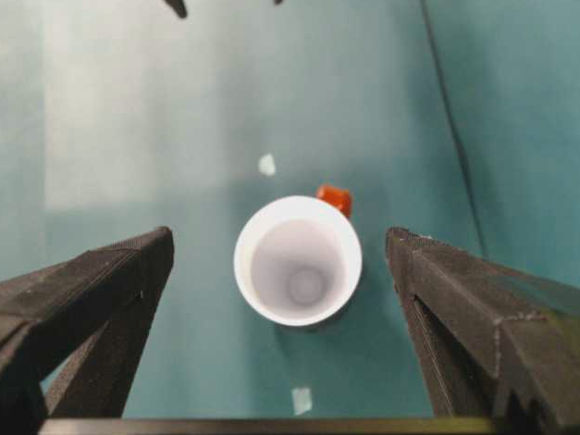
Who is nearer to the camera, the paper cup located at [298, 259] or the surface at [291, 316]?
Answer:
surface at [291, 316]
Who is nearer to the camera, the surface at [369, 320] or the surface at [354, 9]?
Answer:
surface at [369, 320]
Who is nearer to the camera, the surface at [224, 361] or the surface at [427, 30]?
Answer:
surface at [224, 361]
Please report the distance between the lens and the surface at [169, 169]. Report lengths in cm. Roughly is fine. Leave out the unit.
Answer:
48
